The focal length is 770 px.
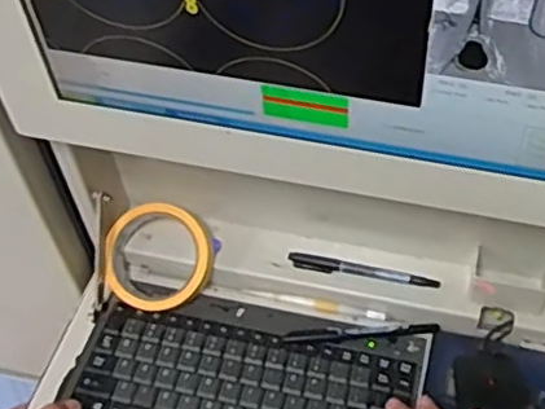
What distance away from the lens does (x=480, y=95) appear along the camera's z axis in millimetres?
427

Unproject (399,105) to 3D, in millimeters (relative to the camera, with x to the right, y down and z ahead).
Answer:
(78, -60, 460)

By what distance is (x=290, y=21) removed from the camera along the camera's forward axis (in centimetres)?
42.4

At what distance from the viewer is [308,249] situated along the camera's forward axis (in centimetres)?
71.5

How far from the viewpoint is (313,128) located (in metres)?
0.493

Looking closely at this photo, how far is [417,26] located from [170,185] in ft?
1.267

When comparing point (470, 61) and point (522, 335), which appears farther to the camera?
point (522, 335)

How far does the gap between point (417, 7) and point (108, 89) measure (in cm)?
22.6

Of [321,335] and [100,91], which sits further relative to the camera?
[321,335]

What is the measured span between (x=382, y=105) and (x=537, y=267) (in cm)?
29.0

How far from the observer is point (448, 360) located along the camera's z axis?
666 mm

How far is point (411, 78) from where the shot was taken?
0.431 metres

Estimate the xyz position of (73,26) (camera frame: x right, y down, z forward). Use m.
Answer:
(-0.125, -0.114, 0.499)

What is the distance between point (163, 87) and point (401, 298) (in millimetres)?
298

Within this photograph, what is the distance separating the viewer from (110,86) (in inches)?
20.62

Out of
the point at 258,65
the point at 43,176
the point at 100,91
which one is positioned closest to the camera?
the point at 258,65

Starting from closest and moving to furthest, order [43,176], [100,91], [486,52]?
1. [486,52]
2. [100,91]
3. [43,176]

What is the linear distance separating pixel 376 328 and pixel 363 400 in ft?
0.215

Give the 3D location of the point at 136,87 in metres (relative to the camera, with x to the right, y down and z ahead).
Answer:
(-0.090, -0.079, 0.524)

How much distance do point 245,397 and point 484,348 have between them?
212 millimetres

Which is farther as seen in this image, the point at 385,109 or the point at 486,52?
the point at 385,109

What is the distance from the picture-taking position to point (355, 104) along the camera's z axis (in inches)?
18.23

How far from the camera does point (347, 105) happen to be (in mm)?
464
